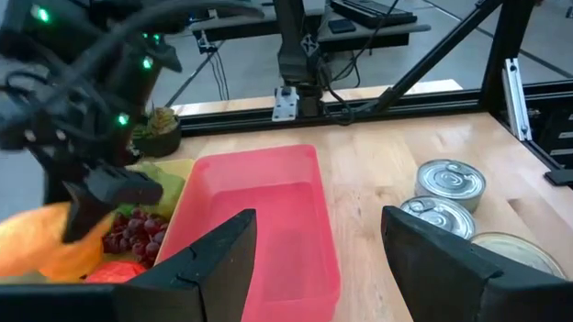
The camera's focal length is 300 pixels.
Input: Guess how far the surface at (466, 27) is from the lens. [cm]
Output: 50.4
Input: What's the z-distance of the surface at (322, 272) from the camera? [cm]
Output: 35.0
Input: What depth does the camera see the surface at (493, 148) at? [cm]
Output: 49.5
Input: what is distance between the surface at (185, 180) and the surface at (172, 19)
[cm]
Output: 24.1
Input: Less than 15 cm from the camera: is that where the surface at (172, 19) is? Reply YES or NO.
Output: NO
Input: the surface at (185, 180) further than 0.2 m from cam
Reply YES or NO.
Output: YES
